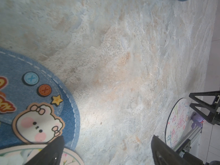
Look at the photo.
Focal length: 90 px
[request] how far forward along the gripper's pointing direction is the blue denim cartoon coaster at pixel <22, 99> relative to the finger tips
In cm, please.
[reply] ~1.9 centimetres
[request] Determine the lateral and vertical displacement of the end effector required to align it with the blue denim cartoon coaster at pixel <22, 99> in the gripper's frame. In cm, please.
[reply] Left by 9.2 centimetres; up by 3.0 centimetres
